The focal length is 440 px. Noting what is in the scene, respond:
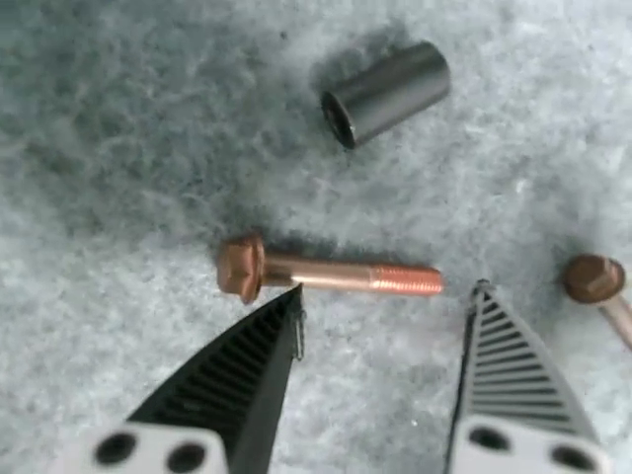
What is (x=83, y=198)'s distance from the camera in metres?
0.12

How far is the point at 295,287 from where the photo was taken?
0.13 m

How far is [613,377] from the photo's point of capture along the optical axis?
0.647 feet

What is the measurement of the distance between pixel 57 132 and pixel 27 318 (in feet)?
0.16

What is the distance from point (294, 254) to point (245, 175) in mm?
28

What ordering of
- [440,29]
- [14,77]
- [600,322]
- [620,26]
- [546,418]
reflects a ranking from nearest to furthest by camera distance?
[546,418]
[14,77]
[440,29]
[620,26]
[600,322]

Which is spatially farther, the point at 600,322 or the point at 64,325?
the point at 600,322

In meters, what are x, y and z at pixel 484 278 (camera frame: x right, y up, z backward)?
(0.062, -0.015, -0.164)

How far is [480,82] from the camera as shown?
150 millimetres

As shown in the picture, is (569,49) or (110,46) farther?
(569,49)

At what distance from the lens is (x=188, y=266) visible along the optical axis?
12.8cm

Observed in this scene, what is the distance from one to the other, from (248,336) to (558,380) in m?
0.07

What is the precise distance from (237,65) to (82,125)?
43 millimetres

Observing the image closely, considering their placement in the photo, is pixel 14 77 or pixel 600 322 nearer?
pixel 14 77

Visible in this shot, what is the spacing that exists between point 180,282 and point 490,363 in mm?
84

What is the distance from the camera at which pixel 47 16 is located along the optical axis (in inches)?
4.23

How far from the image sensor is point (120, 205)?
0.393 feet

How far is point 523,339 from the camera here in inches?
3.98

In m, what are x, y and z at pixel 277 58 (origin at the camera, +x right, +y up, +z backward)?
(-0.011, 0.051, -0.127)

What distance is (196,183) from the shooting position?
0.410 feet

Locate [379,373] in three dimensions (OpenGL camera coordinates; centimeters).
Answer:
(2.2, -4.7, -15.5)

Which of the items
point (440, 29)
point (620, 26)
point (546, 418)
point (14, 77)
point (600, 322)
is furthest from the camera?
point (600, 322)
